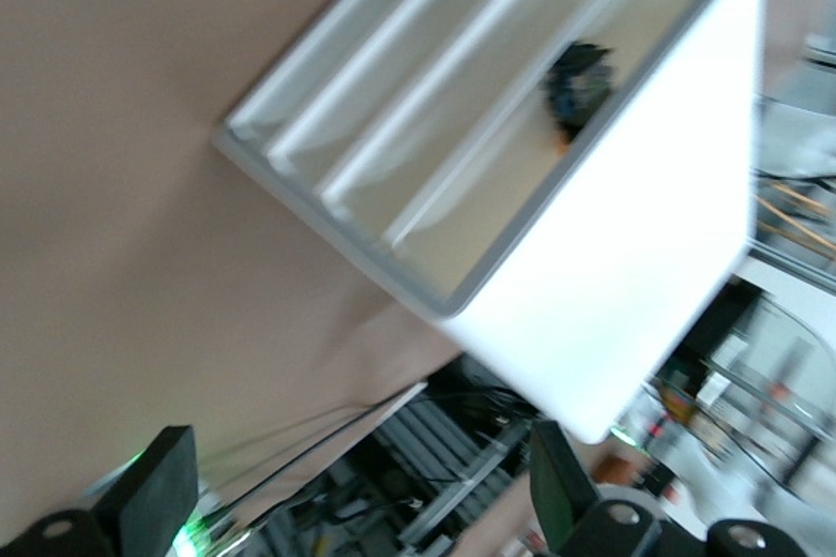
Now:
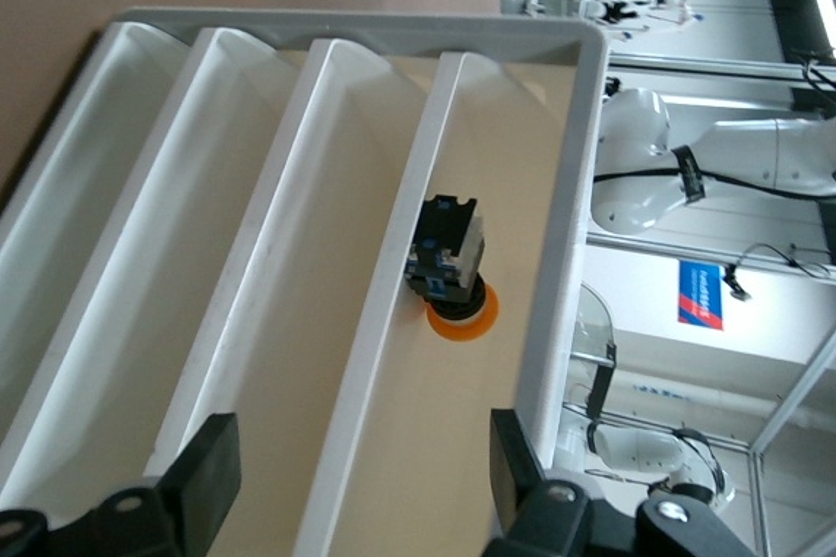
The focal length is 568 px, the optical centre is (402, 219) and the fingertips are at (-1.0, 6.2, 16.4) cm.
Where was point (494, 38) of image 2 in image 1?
out of view
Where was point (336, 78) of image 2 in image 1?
out of view
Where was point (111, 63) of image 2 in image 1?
out of view
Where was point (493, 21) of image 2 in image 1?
out of view
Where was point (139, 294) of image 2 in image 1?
[381, 72]
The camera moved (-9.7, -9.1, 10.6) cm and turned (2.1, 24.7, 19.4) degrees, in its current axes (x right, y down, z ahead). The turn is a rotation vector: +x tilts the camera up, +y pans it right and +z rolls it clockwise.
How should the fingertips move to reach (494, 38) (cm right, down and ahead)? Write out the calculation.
Match in image 1: out of view, so can't triangulate
Depth by eye ≈ 26.6 cm
Right of the camera = (x - centre x) · depth / focal length = (494 - 402) · 26.6 / 568 = 4.3 cm
Down from the camera = (y - centre y) · depth / focal length = (38 - 219) · 26.6 / 568 = -8.5 cm
From the fingertips = (right, down, depth) - fingertips = (4.3, -8.5, 26.6) - (-1.0, 6.2, 16.4) = (5.3, -14.7, 10.2) cm
Is that point where the fingertips would close? no
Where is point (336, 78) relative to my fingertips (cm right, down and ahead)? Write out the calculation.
Match in image 1: out of view, so can't triangulate
Depth by eye ≈ 29.6 cm
Right of the camera = (x - centre x) · depth / focal length = (336 - 402) · 29.6 / 568 = -3.4 cm
Down from the camera = (y - centre y) · depth / focal length = (78 - 219) · 29.6 / 568 = -7.3 cm
From the fingertips = (right, down, depth) - fingertips = (-3.4, -7.3, 29.6) - (-1.0, 6.2, 16.4) = (-2.4, -13.5, 13.2) cm
Is that point where the fingertips would close? no
